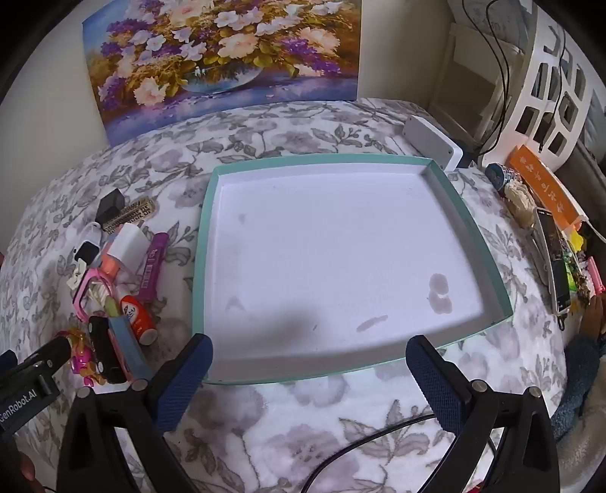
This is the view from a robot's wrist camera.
Compute the norm of the vector from the point at (292,289) to the point at (109,232). Measure in cm. Round it. Digits only.
26

Compute the norm of the vector from the point at (282,178) to the point at (231,242). Measure in cm. Round it. Digits only.
10

Compute the norm of the vector from the point at (180,385) to the point at (122,288). Measure in cm. Round it. Digits only.
18

Please report the distance between the lens and the point at (180,385). Measure in cm. Round it. Digits only.
7

From the camera's viewpoint, is the point at (282,178) closer in than the point at (231,242)? Yes or no?
No.

